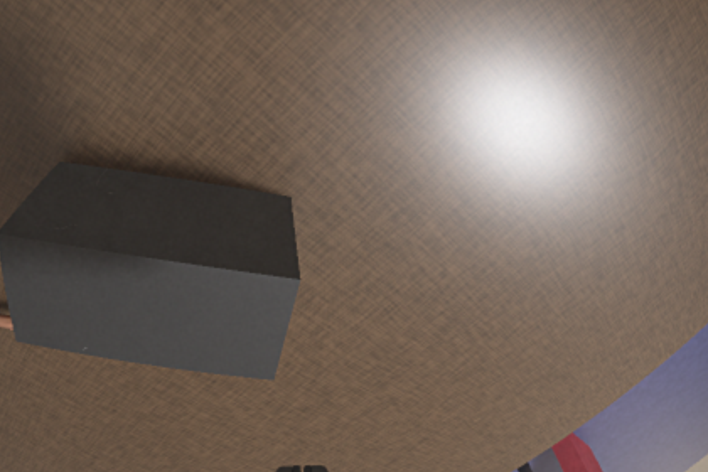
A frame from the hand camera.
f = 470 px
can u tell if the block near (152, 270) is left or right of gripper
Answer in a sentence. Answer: Compared with the jaws, the block near (152, 270) is off to the left.
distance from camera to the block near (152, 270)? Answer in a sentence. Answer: The z-distance from the camera to the block near (152, 270) is 0.140m.
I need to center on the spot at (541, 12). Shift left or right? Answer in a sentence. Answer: The lateral correction needed for the spot at (541, 12) is to the right.
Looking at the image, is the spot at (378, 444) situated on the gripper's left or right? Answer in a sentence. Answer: From the hand's current position, the spot at (378, 444) is to the right.
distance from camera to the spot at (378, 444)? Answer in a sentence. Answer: The distance from the camera to the spot at (378, 444) is 0.308m.
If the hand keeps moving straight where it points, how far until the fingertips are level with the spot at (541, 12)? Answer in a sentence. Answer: In the gripper's forward direction, the gap from the tips to the spot at (541, 12) measures 0.126m.
